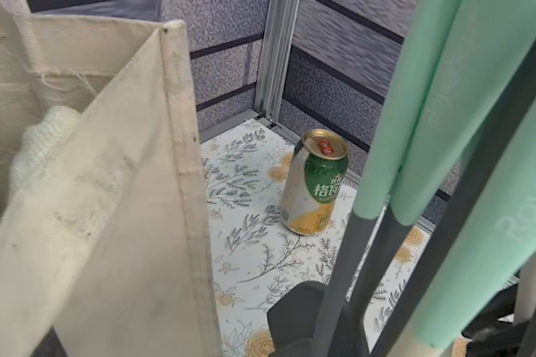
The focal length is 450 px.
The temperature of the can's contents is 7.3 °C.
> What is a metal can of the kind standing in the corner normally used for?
It is normally used for holding a beverage.
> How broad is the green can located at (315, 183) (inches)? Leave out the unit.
2.5
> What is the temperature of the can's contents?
The temperature of the can's contents is 7.3 °C.
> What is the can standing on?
A white surface with a botanical print
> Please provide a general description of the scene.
A green, white and yellow drink can stands in the corner of a white surface printed with plants and flowers. A cream-coloured fabric item is on the left, and several objects with mint-green and grey handles are in the foreground on the right. The walls behind have a grey, striped appearance.
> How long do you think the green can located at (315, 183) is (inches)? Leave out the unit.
4.9
